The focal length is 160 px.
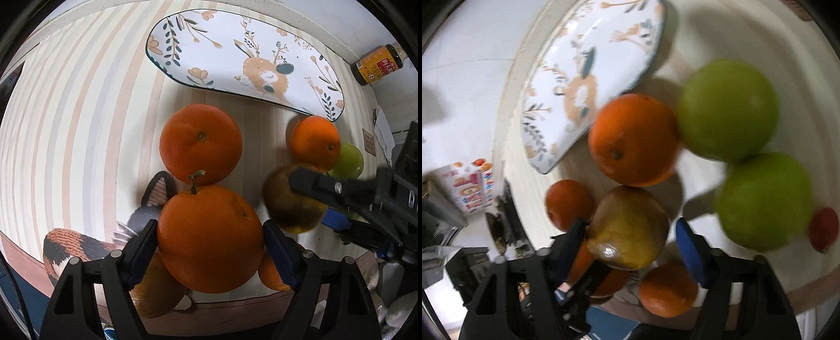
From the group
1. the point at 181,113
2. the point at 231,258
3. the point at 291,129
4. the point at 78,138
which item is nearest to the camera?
the point at 231,258

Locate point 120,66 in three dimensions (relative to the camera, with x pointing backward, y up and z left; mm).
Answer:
(-141, 137, 111)

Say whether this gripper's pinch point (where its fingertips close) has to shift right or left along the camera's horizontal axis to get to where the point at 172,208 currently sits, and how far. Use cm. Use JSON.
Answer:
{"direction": "left", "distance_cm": 2.3}

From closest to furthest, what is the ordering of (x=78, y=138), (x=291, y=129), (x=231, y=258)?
(x=231, y=258), (x=78, y=138), (x=291, y=129)

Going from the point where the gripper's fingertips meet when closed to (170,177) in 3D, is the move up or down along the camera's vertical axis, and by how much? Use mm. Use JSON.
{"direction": "up", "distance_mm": 35}

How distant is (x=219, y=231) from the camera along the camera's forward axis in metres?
0.085

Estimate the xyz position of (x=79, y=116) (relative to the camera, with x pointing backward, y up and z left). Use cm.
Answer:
(-13.3, 7.3, 15.5)

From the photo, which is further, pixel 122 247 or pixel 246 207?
pixel 122 247

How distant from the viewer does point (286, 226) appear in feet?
0.386

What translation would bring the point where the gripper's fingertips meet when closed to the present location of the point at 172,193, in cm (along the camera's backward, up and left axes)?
(-2.1, 1.9, 3.6)

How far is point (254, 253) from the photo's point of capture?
0.091 m

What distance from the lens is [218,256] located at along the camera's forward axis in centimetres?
8.3

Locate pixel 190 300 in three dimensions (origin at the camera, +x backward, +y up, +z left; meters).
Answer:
(-0.151, -0.148, 0.023)

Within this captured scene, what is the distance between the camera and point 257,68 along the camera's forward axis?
0.161 metres

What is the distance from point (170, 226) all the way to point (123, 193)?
8.4 cm

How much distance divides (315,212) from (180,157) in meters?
0.111

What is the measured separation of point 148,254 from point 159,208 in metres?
0.070

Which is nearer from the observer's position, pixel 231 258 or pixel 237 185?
pixel 231 258

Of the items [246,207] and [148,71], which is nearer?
[246,207]

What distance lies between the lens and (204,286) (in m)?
0.087

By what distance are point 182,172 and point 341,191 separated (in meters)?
0.110

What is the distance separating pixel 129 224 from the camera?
14.4 cm

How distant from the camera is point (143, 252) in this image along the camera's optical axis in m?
0.077

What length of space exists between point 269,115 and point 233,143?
0.090m

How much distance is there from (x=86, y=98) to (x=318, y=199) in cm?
25.4

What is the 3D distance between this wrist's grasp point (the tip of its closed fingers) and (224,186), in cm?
4.2

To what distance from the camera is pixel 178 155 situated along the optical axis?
10.7 cm
